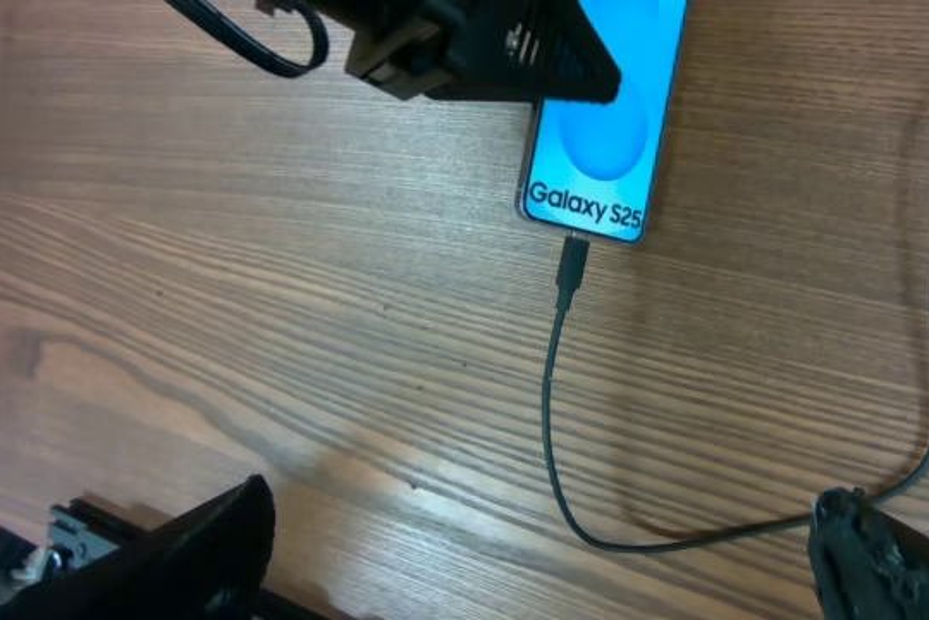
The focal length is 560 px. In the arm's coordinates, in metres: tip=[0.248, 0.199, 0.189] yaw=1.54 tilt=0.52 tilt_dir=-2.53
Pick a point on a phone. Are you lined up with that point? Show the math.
Phone: pixel (592, 155)
Going straight down, the gripper lands at: (671, 370)
Gap right in the picture ≈ -0.035 m
Gap up in the picture ≈ 0.104 m
Picture right, in the arm's axes = (cos(yaw), sin(yaw)) = (cos(1.54), sin(1.54)) = (0.031, 1.000)
Picture up, in the arm's axes = (-sin(yaw), cos(yaw)) = (-1.000, 0.031)
Move = gap right · picture right + gap up · picture up = -0.035 · (0.031, 1.000) + 0.104 · (-1.000, 0.031) = (-0.105, -0.032) m
New position = tip + move = (0.248, 0.199) + (-0.105, -0.032) = (0.143, 0.167) m
Distance to move = √((-0.105)² + (-0.032)²) = 0.110 m
Lined up (within 0.02 m)? 0.110 ≥ 0.02, so no
